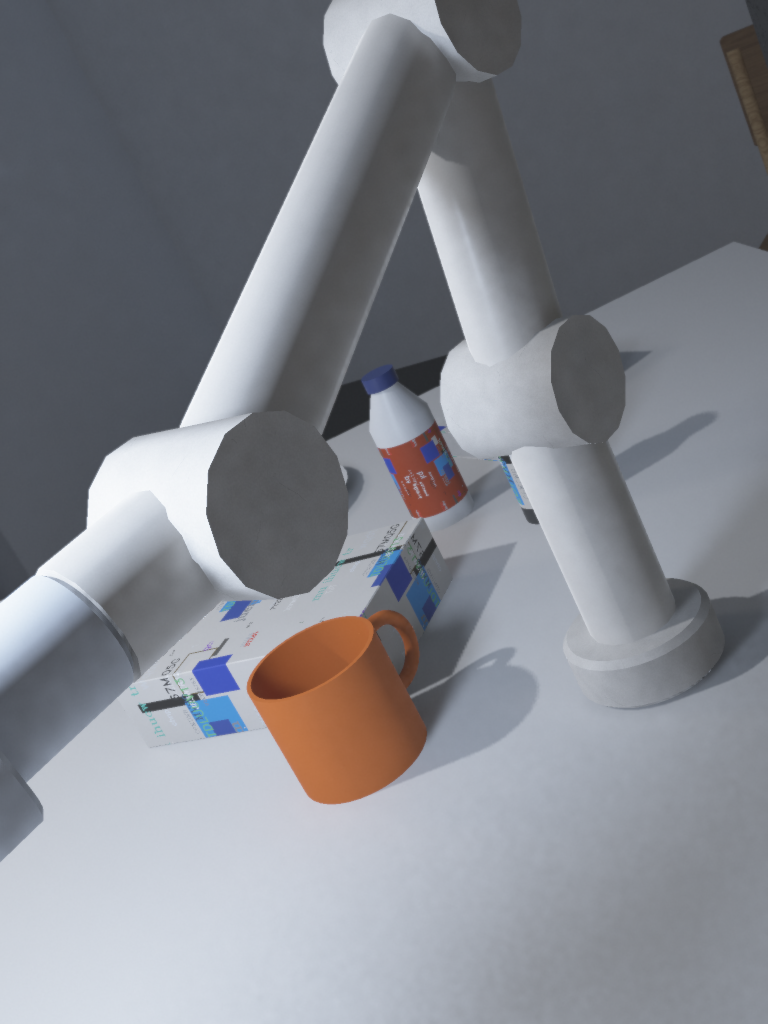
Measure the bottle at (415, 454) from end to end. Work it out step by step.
Actual span: about 15.3 cm
Endpoints: (374, 369), (451, 525)
Span in the image = sqrt((451 - 374)^2 + (525 - 369)^2) = 174 px
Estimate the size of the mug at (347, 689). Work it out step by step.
Actual span: about 11.8 cm
Endpoints: (310, 626), (397, 776)
Span in the image = sqrt((397 - 310)^2 + (776 - 626)^2) = 173 px
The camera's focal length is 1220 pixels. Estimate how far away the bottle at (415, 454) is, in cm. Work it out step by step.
Distance from the camera = focal length * actual span / span in the image = 1220 * 15.3 / 174 = 107.3 cm
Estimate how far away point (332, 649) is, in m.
0.823
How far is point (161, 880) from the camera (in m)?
0.784
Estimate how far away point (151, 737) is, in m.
0.952
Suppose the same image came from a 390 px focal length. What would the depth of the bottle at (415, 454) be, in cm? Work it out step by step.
Distance from the camera = focal length * actual span / span in the image = 390 * 15.3 / 174 = 34.3 cm
